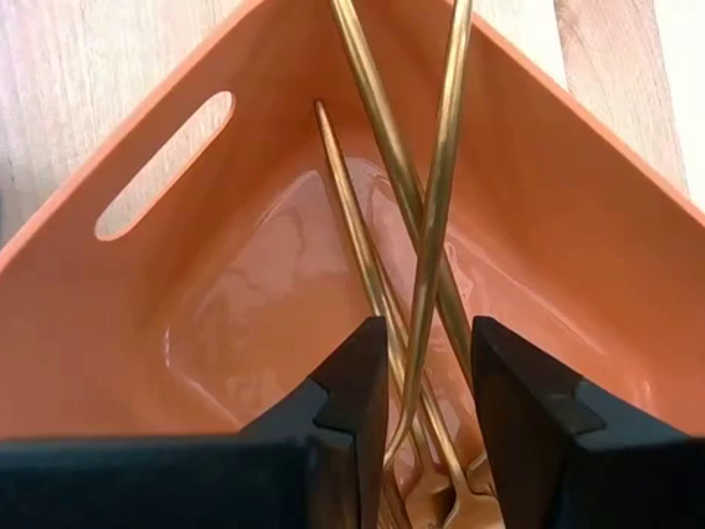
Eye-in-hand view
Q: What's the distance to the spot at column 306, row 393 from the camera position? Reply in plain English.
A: The camera is separated from the spot at column 306, row 393 by 7.1 cm.
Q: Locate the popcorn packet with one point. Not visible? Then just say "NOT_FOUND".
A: NOT_FOUND
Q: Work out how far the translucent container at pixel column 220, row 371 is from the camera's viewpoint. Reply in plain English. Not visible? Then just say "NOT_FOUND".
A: NOT_FOUND
